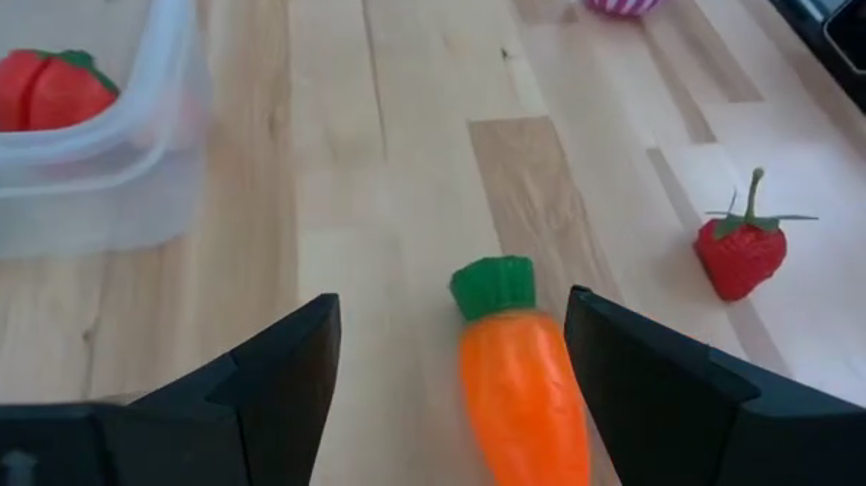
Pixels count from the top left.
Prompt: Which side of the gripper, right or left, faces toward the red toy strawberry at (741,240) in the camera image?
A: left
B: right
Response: B

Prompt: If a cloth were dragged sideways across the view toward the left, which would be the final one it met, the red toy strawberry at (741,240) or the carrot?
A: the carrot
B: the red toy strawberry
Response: A

